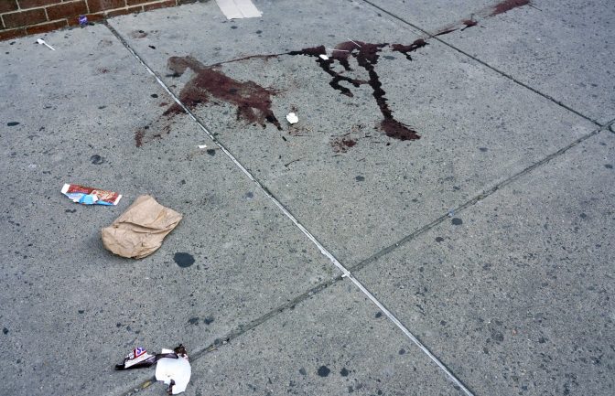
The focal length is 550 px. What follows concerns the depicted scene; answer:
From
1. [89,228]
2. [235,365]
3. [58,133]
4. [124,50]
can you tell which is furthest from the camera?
[124,50]

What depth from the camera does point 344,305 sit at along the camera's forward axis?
2.59 metres

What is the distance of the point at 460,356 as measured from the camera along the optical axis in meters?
2.41

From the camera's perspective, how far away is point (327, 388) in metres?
2.25

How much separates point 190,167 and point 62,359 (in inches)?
53.7

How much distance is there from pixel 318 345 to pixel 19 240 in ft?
5.26

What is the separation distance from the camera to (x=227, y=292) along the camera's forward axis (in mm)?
2613

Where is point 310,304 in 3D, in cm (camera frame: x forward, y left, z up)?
(258, -2, -50)

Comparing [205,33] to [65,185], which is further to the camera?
[205,33]

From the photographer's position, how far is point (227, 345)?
239cm

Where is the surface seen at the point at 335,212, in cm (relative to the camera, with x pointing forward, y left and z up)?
(308, -16, -8)

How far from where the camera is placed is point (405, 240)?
2943 millimetres

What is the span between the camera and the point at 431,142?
3.63 meters

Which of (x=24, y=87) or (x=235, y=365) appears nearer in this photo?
(x=235, y=365)

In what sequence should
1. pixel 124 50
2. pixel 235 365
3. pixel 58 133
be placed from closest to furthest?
pixel 235 365, pixel 58 133, pixel 124 50

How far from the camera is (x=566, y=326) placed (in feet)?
8.43

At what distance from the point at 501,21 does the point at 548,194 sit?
2555 mm

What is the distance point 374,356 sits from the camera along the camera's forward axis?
93.6 inches

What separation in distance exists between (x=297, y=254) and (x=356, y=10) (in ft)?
10.5

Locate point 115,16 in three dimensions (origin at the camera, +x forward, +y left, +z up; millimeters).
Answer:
(4754, 1653, 1570)

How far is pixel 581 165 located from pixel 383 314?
1.89m

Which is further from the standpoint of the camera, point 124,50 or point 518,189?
point 124,50

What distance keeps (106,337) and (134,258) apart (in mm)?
466
